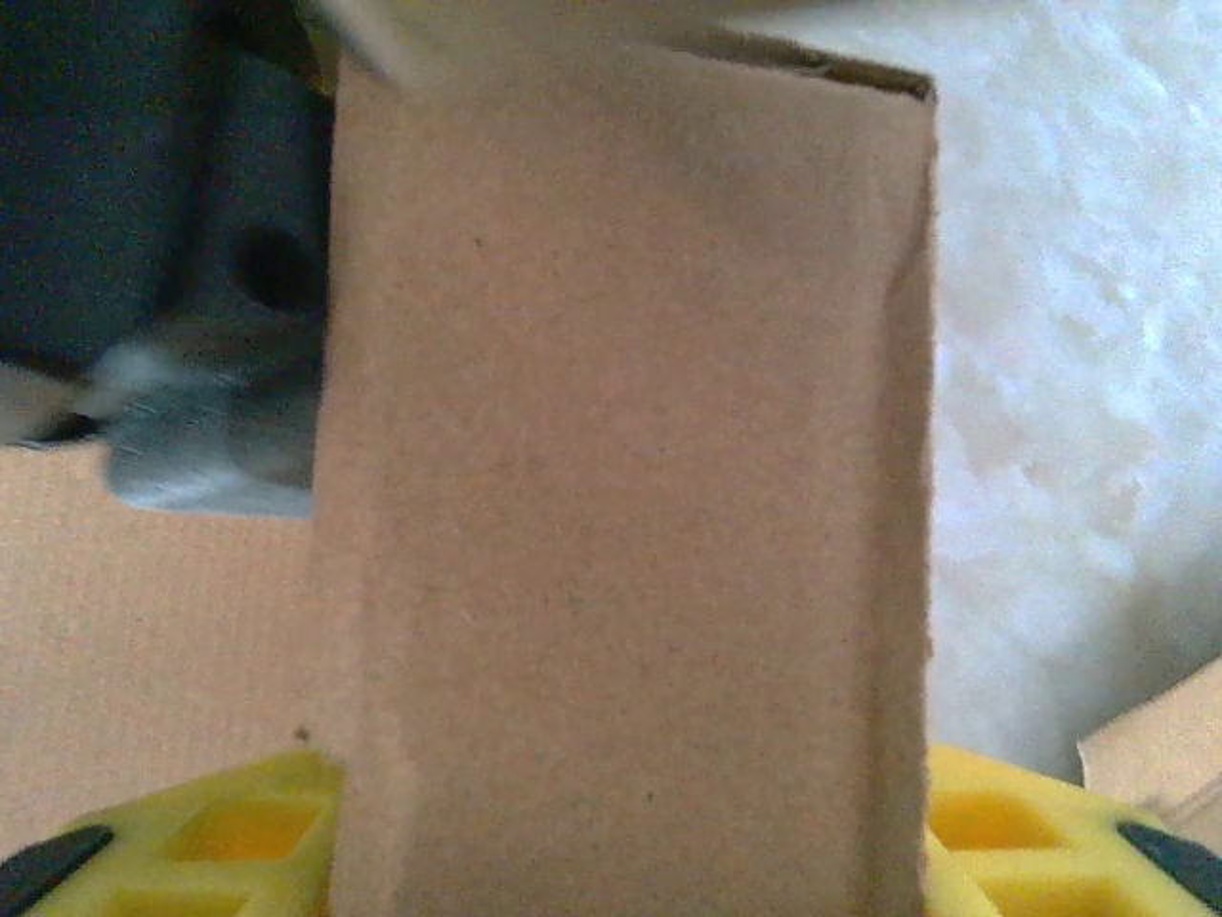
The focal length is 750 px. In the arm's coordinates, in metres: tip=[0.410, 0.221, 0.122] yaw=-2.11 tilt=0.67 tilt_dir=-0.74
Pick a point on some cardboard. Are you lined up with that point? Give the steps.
Cardboard: pixel (621, 488)
Spot straight below the gripper: (616, 750)
Gap right in the image ≈ -0.007 m
Gap up in the image ≈ 0.025 m
Image right, in the arm's axes = (cos(yaw), sin(yaw)) = (cos(-2.11), sin(-2.11)) = (-0.513, -0.858)
Image up, in the arm's axes = (-sin(yaw), cos(yaw)) = (0.858, -0.513)
Move = gap right × image right + gap up × image up = -0.007 × (-0.513, -0.858) + 0.025 × (0.858, -0.513) = (0.025, -0.007) m
Target = tip + move = (0.410, 0.221) + (0.025, -0.007) = (0.435, 0.214) m
Length of the move = √(0.025² + (-0.007)²) = 0.026 m
Lined up (within 0.02 m)? 0.026 ≥ 0.02, so no
